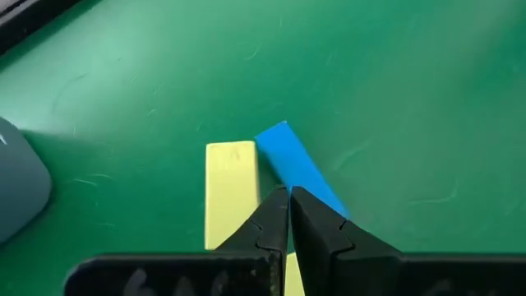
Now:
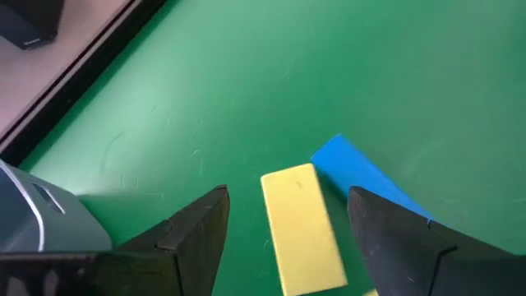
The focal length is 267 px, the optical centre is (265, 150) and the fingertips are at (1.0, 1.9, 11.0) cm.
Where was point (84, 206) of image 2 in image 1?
[28, 143]
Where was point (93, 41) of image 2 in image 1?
out of view
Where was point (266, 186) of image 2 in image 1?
[209, 153]
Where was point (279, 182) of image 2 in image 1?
[221, 151]
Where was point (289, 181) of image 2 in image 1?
[230, 152]
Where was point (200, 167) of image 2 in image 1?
[153, 125]
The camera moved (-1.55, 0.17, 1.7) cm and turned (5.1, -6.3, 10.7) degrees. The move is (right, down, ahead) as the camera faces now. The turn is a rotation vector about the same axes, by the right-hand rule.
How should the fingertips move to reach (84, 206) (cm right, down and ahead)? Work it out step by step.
Match in image 1: (28, 143)
Lens distortion: small
Without the rotation = (28, 143) rotated by (-5.1, 6.3, -10.7) degrees = (79, 205)
Shift in x = 79 − 84 = -5 px, too small to triangulate
Depth by eye ≈ 18.9 cm
Right of the camera ≈ -13.0 cm
Down from the camera ≈ 4.1 cm
From the fingertips = (right, down, depth) − fingertips = (-13.0, 4.1, 18.9) − (1.0, 1.9, 11.0) = (-14.0, 2.2, 7.9) cm
If I closed now, would that point be between the fingertips? no
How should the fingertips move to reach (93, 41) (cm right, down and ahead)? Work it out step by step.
Match in image 1: out of view, so can't triangulate
Depth by eye ≈ 25.2 cm
Right of the camera ≈ -16.4 cm
Down from the camera ≈ -10.4 cm
From the fingertips = (right, down, depth) − fingertips = (-16.4, -10.4, 25.2) − (1.0, 1.9, 11.0) = (-17.4, -12.3, 14.2) cm
If I closed now, would that point be between the fingertips? no
